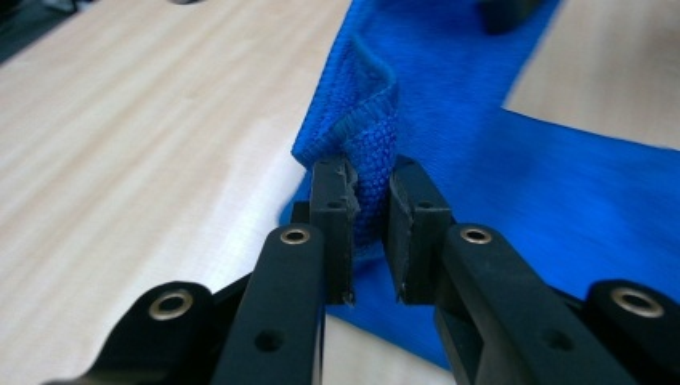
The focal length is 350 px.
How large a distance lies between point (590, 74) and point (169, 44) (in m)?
0.324

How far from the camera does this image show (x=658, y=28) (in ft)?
0.852

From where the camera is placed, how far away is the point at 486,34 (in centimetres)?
12.5

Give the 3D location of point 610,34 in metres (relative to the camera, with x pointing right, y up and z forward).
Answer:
(0.205, 0.119, 0.259)

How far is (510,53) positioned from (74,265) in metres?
0.232

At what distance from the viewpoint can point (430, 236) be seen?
3.15 inches

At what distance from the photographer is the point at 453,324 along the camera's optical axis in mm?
73

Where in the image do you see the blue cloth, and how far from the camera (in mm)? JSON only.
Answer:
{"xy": [560, 199], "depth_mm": 185}

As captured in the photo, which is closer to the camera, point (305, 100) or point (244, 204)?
point (244, 204)

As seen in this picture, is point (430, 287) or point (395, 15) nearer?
point (430, 287)

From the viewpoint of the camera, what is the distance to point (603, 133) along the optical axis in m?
0.208

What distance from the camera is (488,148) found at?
208 mm

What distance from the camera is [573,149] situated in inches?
7.98

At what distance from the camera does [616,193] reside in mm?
185

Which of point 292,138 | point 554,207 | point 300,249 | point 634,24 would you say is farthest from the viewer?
point 634,24

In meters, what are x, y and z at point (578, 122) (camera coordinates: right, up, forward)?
(0.149, 0.043, 0.214)

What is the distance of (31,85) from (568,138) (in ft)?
1.283

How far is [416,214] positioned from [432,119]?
5.6cm
